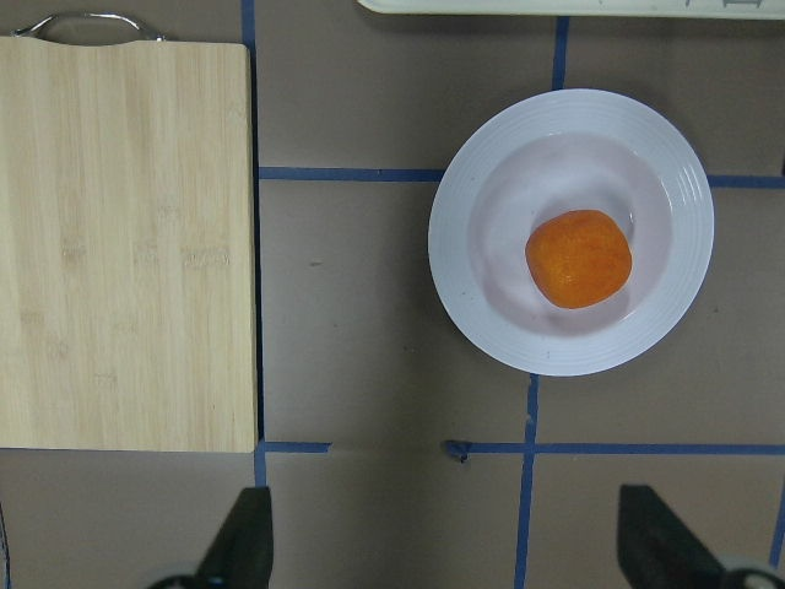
fingertips to the orange (cm) = 29.1
the round plate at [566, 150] camera range (cm) = 44.4
end effector lateral offset to the round plate (cm) = right by 11.8
